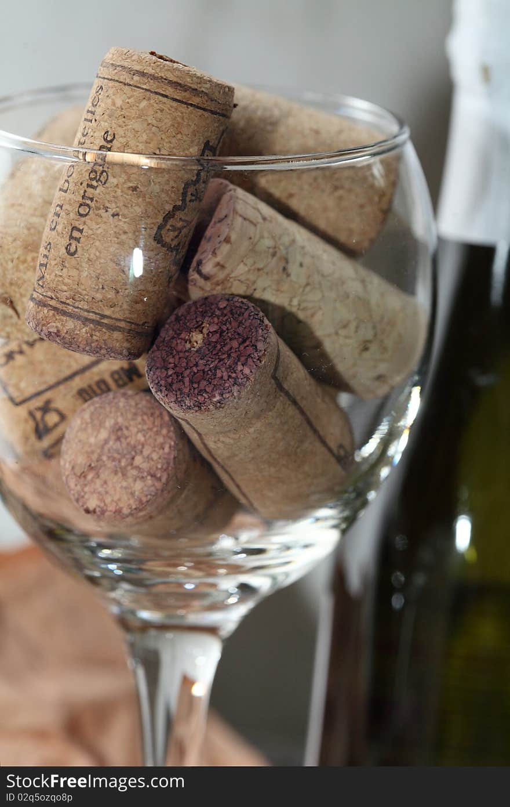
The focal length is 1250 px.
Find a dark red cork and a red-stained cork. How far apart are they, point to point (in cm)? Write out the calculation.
Dark red cork: at (207, 353), depth ≈ 20.3 cm
Red-stained cork: at (251, 406), depth ≈ 20.8 cm
Offset across the image ≈ 1.1 cm
Depth offset = 20.8 - 20.3 = 0.5 cm
Distance = √(offset across the image² + depth offset²) = √(1.1² + 0.5²) = 1.2 cm
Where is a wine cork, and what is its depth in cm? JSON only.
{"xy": [126, 205], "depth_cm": 20.2}
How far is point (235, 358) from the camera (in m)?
0.202
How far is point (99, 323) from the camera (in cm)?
20.5
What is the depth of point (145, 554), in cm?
22.8
